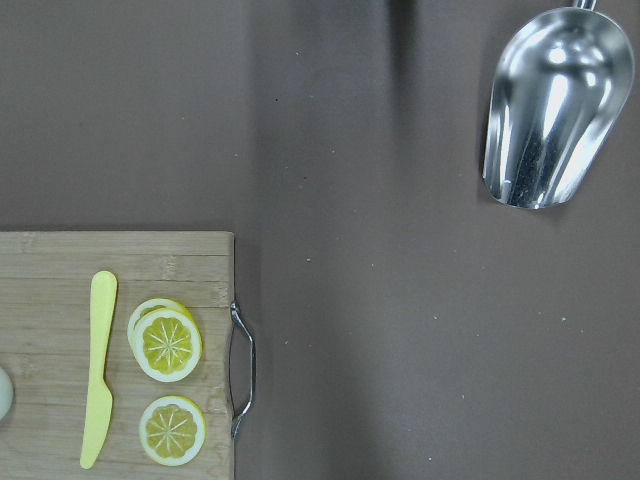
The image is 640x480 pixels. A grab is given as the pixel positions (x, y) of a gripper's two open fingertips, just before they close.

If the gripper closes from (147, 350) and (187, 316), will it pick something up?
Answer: No

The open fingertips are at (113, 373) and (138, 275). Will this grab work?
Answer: No

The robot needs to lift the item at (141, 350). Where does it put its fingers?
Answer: [[151, 287], [188, 387]]

